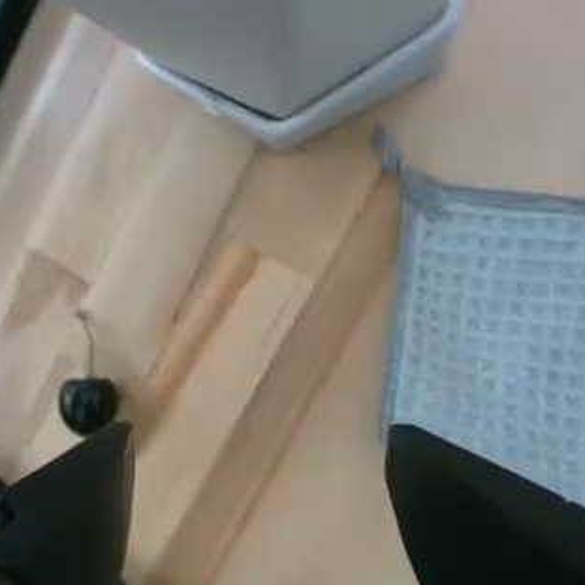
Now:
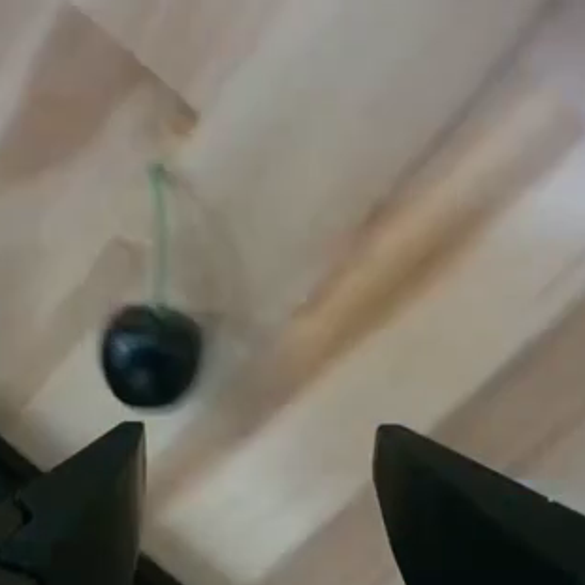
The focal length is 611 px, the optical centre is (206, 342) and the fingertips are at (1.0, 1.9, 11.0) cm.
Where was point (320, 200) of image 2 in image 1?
[149, 313]
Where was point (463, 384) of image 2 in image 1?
[241, 399]
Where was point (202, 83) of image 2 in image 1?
[90, 270]
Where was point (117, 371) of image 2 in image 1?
[68, 414]
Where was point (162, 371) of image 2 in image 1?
[93, 408]
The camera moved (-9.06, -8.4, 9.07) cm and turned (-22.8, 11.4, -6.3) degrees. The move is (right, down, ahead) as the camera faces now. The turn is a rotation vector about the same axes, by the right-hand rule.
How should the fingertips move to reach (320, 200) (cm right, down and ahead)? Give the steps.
Match in image 1: (149, 313)
Lens distortion: small
With the camera's turn undone = (149, 313) rotated by (22.8, -11.4, 6.3) degrees = (26, 28)
Disparity in x = 26 - 320 = -294 px
Pixels from centre = 26 - 206 = -180 px
Depth = (focal length * move right - pixels from centre * move ahead) / disparity = (611 * (-9.06) - (-180) * 9.07) / (-294) = (-5535.66 - (-1632.6)) / (-294) = -3903.06 / (-294) = 13.3 cm
Right of the camera = (x - centre x) * depth / focal length = (320 - 206) * 13.3 / 611 = 2.5 cm
Down from the camera = (y - centre y) * depth / focal length = (200 - 342) * 13.3 / 611 = -3.1 cm
From the fingertips = (right, down, depth) - fingertips = (2.5, -3.1, 13.3) - (1.0, 1.9, 11.0) = (1.5, -5.0, 2.3) cm
Between the fingers? no
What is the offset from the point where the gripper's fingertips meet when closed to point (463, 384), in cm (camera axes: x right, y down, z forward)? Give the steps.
Match in image 1: (241, 399)
Lens distortion: small
With the camera's turn undone = (241, 399) rotated by (22.8, -11.4, 6.3) degrees = (123, 145)
Disparity in x = 123 - 463 = -340 px
Pixels from centre = 123 - 206 = -83 px
Depth = (focal length * move right - pixels from centre * move ahead) / disparity = (611 * (-9.06) - (-83) * 9.07) / (-340) = (-5535.66 - (-752.81)) / (-340) = -4782.85 / (-340) = 14.1 cm
Right of the camera = (x - centre x) * depth / focal length = (463 - 206) * 14.1 / 611 = 5.9 cm
Down from the camera = (y - centre y) * depth / focal length = (384 - 342) * 14.1 / 611 = 1.0 cm
From the fingertips = (right, down, depth) - fingertips = (5.9, 1.0, 14.1) - (1.0, 1.9, 11.0) = (4.9, -0.9, 3.1) cm
Between the fingers? no
